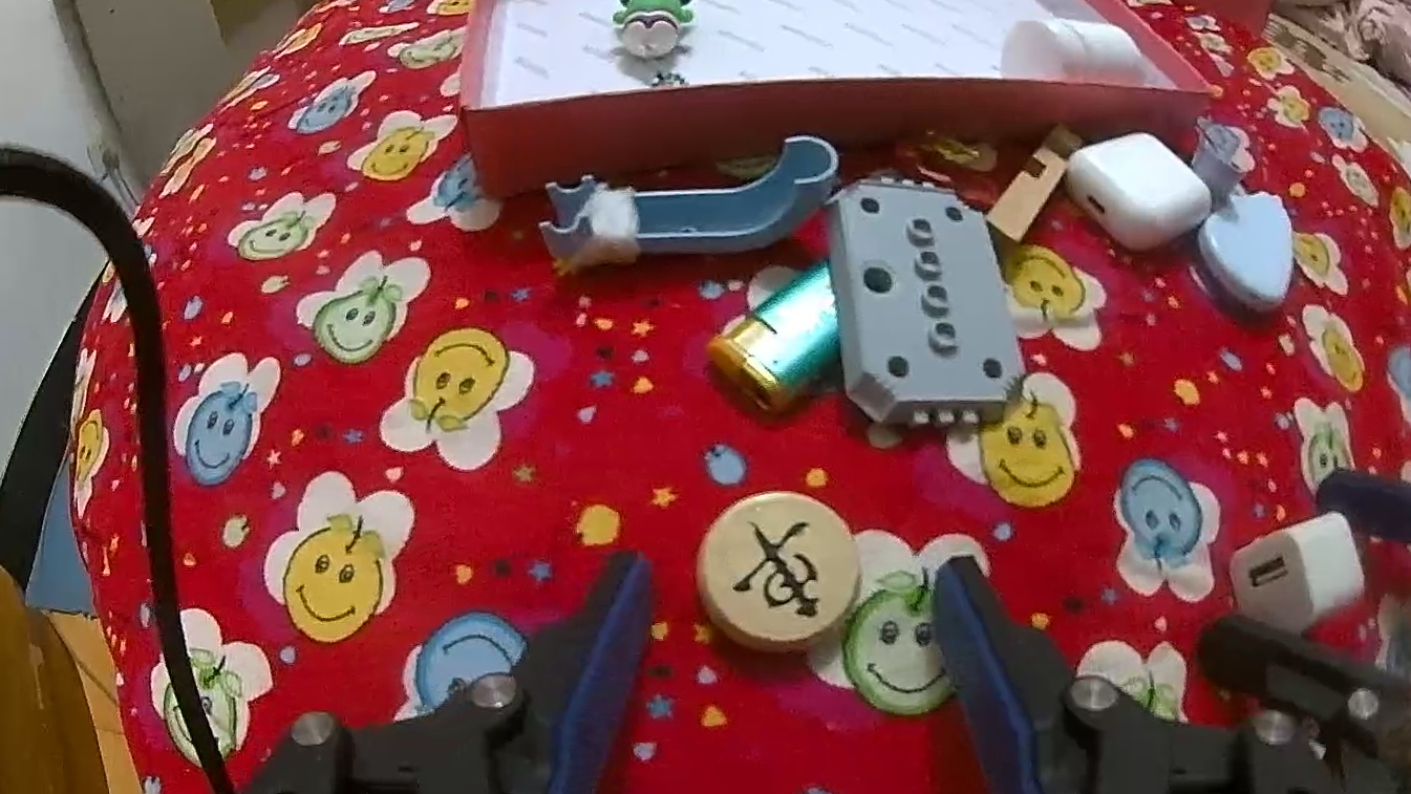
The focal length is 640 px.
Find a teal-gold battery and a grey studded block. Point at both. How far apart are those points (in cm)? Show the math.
Teal-gold battery: at (784, 347), depth: about 14.3 cm
Grey studded block: at (925, 305), depth: about 14.5 cm
Offset in the image plane: about 3.4 cm
Depth offset = 14.5 - 14.3 = 0.2 cm
Distance = sqrt(offset in the image plane^2 + depth offset^2) = sqrt(3.4^2 + 0.2^2) = 3.4 cm
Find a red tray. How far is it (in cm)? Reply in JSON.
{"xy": [815, 106], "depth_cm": 16.8}
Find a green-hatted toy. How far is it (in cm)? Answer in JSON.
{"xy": [655, 19], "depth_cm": 19.3}
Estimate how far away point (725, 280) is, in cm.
16.3
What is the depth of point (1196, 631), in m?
0.123
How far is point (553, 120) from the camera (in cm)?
14.9
